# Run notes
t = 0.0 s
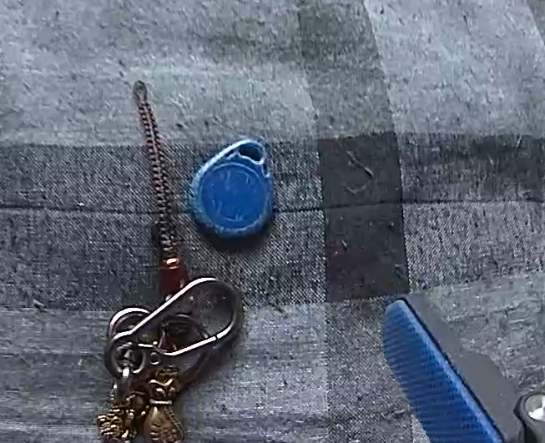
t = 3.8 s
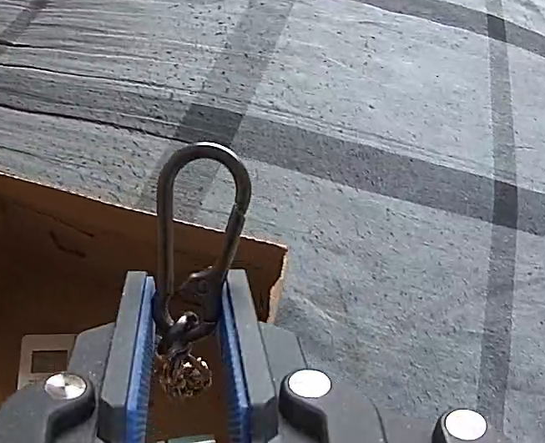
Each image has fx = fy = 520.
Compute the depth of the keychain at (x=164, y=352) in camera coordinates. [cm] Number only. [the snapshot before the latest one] 14.8
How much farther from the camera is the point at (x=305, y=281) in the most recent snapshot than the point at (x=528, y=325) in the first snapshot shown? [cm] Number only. 24.1
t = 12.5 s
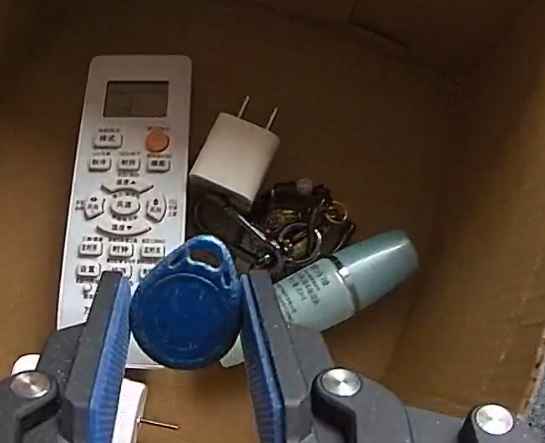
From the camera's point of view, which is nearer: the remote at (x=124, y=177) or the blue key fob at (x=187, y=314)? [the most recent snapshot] blue key fob
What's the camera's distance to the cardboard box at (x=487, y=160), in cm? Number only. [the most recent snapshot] 18.9
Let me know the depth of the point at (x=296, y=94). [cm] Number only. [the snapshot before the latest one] 52.9
